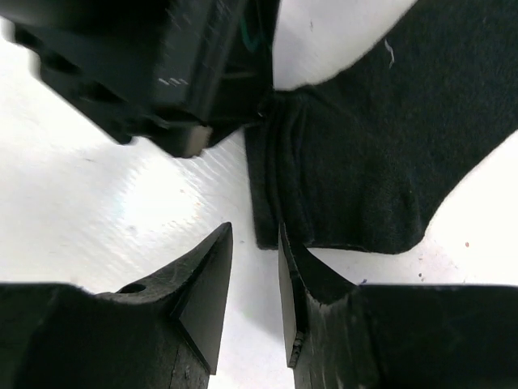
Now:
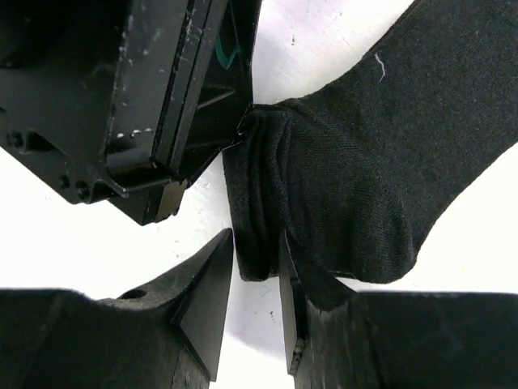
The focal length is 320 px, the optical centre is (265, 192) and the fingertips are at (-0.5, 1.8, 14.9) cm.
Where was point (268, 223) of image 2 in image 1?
[282, 196]
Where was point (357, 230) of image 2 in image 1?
[367, 204]
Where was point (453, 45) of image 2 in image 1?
[461, 32]
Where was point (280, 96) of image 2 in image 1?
[298, 83]
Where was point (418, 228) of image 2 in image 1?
[427, 204]
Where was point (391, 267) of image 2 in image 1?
[399, 239]
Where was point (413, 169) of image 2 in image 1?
[421, 149]
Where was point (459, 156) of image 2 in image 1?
[467, 137]
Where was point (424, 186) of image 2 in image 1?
[432, 165]
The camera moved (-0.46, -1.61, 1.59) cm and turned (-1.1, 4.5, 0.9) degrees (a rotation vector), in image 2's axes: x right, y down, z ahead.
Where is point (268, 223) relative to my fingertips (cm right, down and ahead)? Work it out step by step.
In image 1: (282, 196)
Lens distortion: small
With the camera's turn undone = (282, 196) rotated by (1.1, -4.5, -0.9) degrees = (257, 190)
Shift in y = 190 - 223 = -33 px
Pixels from centre = 190 - 192 = -2 px
Depth = (focal length · move down - pixels from centre · move ahead) / shift = (320 · (-1.61) - (-2) · 1.59) / (-33) = (-515.2 - (-3.18)) / (-33) = -512.02 / (-33) = 15.5 cm
Right of the camera = (x - centre x) · depth / focal length = (268 - 265) · 15.5 / 320 = 0.1 cm
Down from the camera = (y - centre y) · depth / focal length = (223 - 192) · 15.5 / 320 = 1.5 cm
Offset = (right, down, depth) - fingertips = (0.1, 1.5, 15.5) - (-0.5, 1.8, 14.9) = (0.6, -0.3, 0.6) cm
Between the fingers? maybe
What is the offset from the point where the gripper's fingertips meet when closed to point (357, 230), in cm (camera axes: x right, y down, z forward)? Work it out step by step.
In image 1: (367, 204)
Lens distortion: small
With the camera's turn undone = (367, 204) rotated by (1.1, -4.5, -0.9) degrees = (340, 196)
Shift in y = 196 - 230 = -34 px
Pixels from centre = 196 - 192 = 4 px
Depth = (focal length · move down - pixels from centre · move ahead) / shift = (320 · (-1.61) - 4 · 1.59) / (-34) = (-515.2 - 6.36) / (-34) = -521.56 / (-34) = 15.3 cm
Right of the camera = (x - centre x) · depth / focal length = (357 - 265) · 15.3 / 320 = 4.4 cm
Down from the camera = (y - centre y) · depth / focal length = (230 - 192) · 15.3 / 320 = 1.8 cm
Offset = (right, down, depth) - fingertips = (4.4, 1.8, 15.3) - (-0.5, 1.8, 14.9) = (4.9, 0.0, 0.4) cm
Between the fingers? maybe
